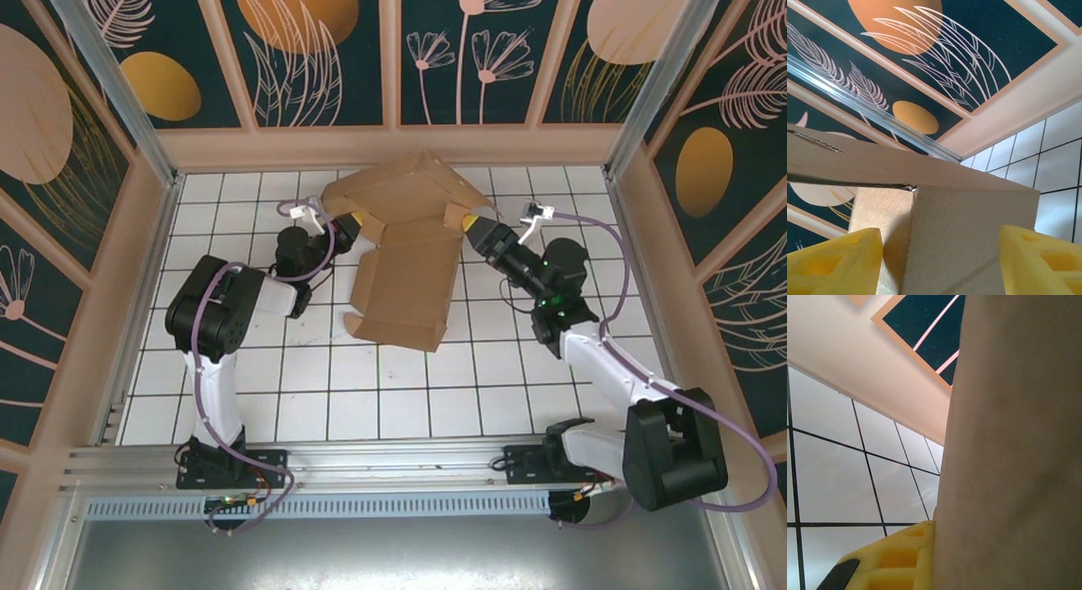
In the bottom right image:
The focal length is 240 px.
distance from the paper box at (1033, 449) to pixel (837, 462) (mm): 260
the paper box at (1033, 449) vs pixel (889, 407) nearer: paper box at (1033, 449)
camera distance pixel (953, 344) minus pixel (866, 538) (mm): 159
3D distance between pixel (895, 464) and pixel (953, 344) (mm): 220
